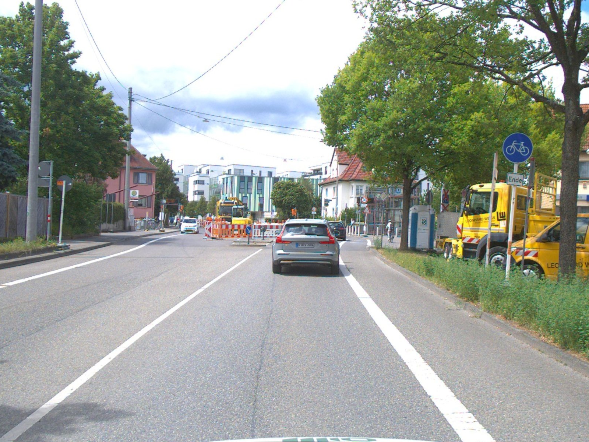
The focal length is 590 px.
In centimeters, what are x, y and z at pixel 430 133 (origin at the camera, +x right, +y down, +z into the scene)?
(624, -381, 2717)

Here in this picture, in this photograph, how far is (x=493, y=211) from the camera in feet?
48.4

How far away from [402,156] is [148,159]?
5820 centimetres

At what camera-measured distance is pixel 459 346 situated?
723 cm

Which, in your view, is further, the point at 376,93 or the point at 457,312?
the point at 376,93

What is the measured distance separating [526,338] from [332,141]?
72.5 ft

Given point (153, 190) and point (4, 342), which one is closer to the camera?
point (4, 342)

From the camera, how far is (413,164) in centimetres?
2623

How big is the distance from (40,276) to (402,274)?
372 inches

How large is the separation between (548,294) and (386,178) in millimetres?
24722

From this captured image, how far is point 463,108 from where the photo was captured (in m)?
26.1

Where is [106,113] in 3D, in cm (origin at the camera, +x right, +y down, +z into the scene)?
(-1069, -585, 3391)

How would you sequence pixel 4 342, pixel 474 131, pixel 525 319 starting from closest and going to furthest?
pixel 4 342 → pixel 525 319 → pixel 474 131

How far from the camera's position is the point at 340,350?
22.8 feet

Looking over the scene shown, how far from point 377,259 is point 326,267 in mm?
6992

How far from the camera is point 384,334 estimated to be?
7942 millimetres

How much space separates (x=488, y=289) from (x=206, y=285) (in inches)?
249

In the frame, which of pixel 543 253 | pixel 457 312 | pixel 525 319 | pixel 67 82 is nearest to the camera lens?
pixel 525 319

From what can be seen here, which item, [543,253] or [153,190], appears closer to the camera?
[543,253]

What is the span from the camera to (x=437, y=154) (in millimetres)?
29115

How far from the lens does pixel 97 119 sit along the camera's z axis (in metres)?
36.5

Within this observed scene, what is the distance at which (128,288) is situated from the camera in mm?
12648

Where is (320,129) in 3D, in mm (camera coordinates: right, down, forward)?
(1283, -4231, 28819)
